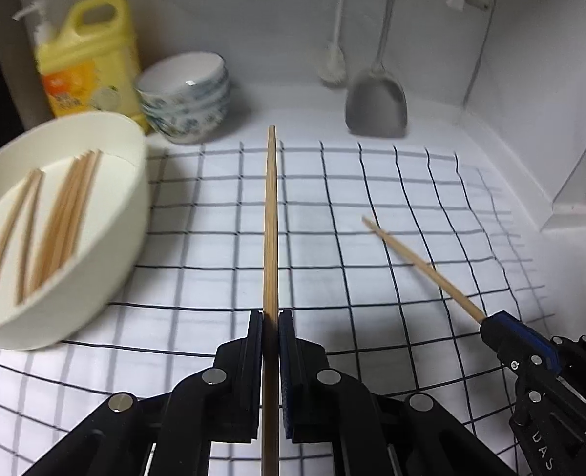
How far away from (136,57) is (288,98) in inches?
9.28

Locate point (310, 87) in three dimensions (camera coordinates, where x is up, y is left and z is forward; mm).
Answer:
(233, -30, 425)

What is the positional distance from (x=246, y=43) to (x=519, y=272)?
465 mm

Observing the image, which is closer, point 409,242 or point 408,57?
point 409,242

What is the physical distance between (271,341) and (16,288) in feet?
0.848

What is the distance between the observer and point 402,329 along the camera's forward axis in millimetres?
232

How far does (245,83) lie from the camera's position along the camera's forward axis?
0.412 meters

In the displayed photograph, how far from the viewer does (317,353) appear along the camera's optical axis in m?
0.093

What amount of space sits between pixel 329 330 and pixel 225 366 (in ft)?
0.514

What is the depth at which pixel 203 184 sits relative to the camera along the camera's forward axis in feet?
1.038

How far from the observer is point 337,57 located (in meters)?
0.380

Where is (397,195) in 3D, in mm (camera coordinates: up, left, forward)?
(50, -121, 332)

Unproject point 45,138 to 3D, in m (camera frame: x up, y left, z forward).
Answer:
(0.132, 0.318, 0.275)

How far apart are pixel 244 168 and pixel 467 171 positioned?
0.301 meters

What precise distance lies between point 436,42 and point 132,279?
1.784 ft

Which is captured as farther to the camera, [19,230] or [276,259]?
[19,230]

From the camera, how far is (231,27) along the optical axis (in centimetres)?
33.8

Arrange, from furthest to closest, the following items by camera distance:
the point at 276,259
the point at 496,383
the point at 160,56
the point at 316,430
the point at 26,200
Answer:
the point at 160,56
the point at 26,200
the point at 496,383
the point at 276,259
the point at 316,430

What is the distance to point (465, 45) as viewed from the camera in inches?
14.86

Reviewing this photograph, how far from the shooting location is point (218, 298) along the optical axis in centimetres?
23.6

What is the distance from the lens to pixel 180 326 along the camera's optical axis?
8.50 inches

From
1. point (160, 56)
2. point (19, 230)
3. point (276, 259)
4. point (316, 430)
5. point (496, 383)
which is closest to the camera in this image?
point (316, 430)
